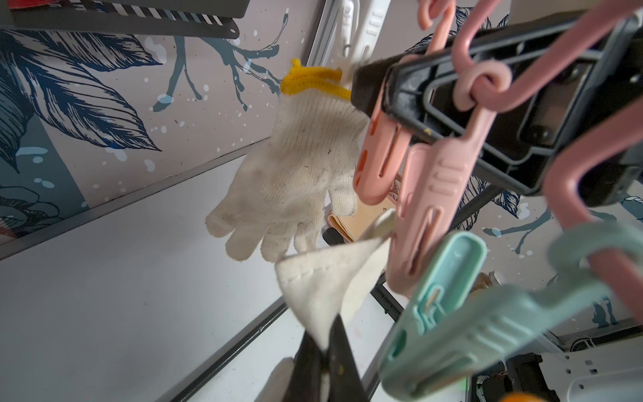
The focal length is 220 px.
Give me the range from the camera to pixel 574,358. About 355 millimeters from the camera.
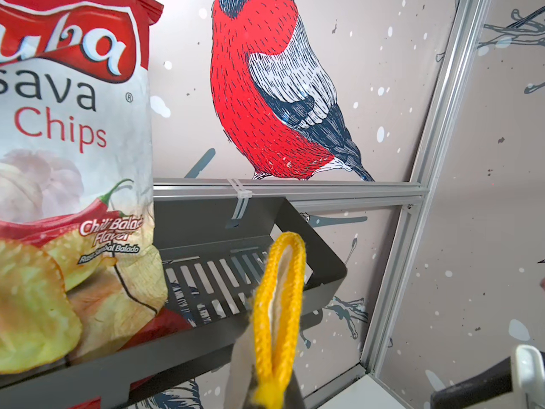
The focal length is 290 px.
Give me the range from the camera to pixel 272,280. About 102 millimeters from the camera.
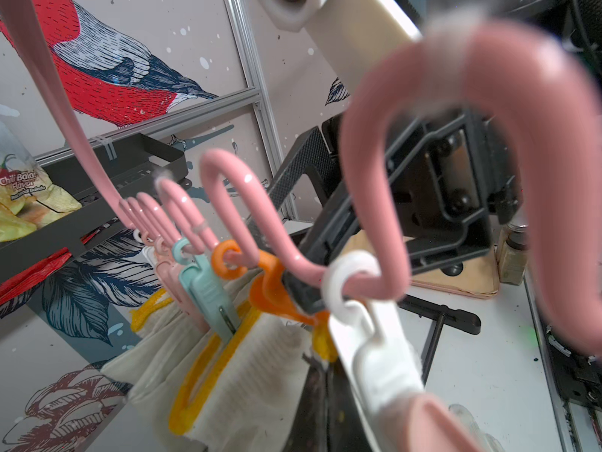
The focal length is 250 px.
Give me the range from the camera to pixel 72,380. About 512 millimeters from the camera.
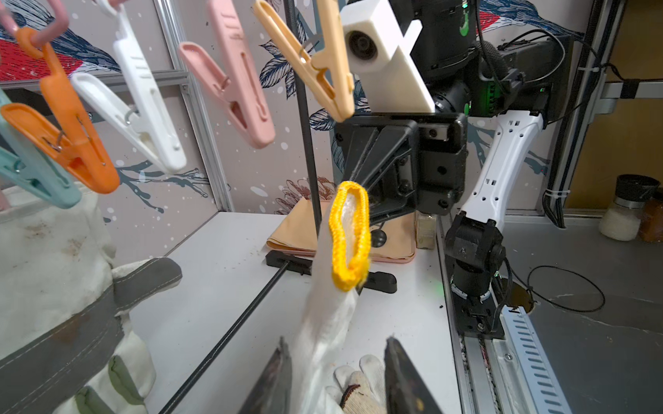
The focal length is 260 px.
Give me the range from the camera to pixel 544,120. About 444 millimeters from the camera.
